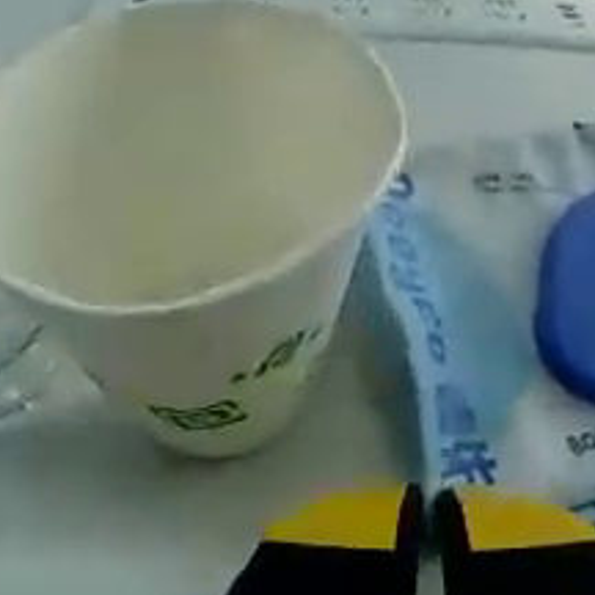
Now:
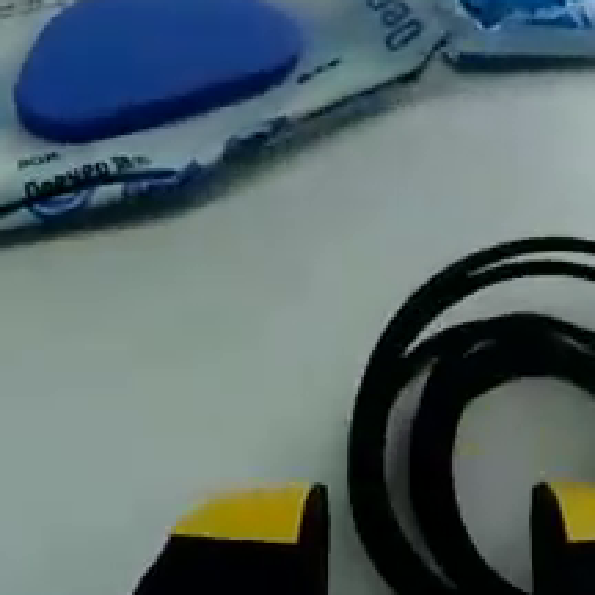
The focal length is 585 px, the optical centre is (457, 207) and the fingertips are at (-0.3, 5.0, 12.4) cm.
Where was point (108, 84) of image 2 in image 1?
out of view
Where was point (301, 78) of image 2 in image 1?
out of view
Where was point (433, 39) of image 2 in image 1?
out of view
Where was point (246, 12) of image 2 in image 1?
out of view
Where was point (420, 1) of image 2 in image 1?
out of view
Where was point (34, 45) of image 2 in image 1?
[545, 253]
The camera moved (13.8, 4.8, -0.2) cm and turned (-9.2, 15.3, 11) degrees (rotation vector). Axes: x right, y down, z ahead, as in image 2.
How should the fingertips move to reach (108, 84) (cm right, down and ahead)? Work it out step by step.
In image 1: out of view, so can't triangulate
Depth by eye: about 17.4 cm
Right of the camera: about -12.1 cm
Down from the camera: about -4.3 cm
From the fingertips = (right, down, depth) - fingertips = (-12.1, -4.3, 17.4) - (-0.3, 5.0, 12.4) = (-11.8, -9.3, 5.0) cm
Between the fingers? no
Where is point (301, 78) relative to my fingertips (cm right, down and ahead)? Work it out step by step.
In image 1: out of view, so can't triangulate
Depth by eye: about 21.1 cm
Right of the camera: about -5.9 cm
Down from the camera: about -4.9 cm
From the fingertips = (right, down, depth) - fingertips = (-5.9, -4.9, 21.1) - (-0.3, 5.0, 12.4) = (-5.6, -9.9, 8.7) cm
Between the fingers? no
